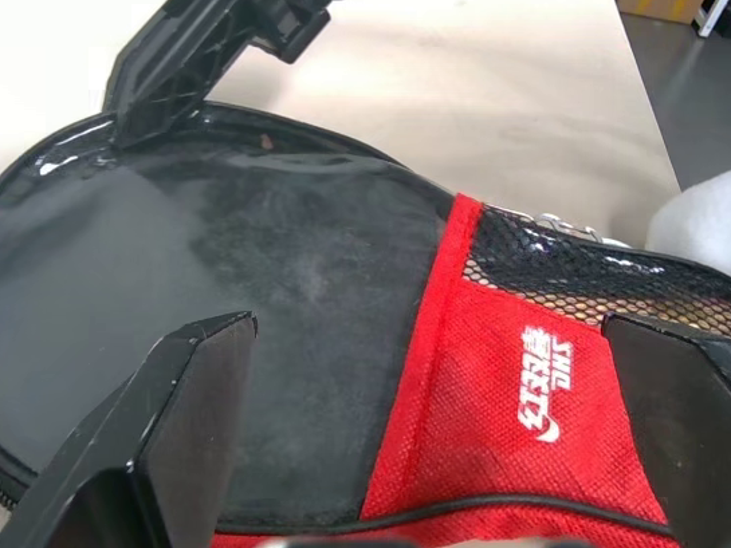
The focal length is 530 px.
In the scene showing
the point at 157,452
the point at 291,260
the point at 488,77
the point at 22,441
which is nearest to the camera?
the point at 157,452

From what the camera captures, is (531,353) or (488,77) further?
(488,77)

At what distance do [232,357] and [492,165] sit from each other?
0.22 m

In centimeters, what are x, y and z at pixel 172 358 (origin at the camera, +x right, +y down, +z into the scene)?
(-2.6, 1.2, 7.4)

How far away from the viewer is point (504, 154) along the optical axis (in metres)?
0.29

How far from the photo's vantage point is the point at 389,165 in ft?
0.68

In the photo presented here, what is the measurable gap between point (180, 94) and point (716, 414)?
0.20 metres

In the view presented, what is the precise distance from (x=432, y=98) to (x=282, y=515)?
0.867 feet

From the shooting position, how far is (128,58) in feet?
0.65

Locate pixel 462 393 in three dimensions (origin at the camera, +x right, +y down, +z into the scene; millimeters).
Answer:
(26, 32, 142)

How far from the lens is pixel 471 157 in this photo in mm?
283

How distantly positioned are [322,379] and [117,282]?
0.07 m

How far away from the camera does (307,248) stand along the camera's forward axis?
0.597ft

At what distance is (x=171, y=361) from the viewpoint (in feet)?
0.24

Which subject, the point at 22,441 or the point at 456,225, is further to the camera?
the point at 456,225

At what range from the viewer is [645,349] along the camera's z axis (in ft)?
0.28

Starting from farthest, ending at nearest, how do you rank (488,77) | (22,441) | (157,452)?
(488,77)
(22,441)
(157,452)

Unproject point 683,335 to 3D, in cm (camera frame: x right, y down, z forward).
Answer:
(4.8, 0.9, 7.7)

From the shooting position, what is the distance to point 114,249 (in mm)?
175

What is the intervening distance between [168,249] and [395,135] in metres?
0.15

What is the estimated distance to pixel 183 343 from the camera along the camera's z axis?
7.7 centimetres

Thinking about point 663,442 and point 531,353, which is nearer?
point 663,442

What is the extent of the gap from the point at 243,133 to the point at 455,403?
5.59 inches
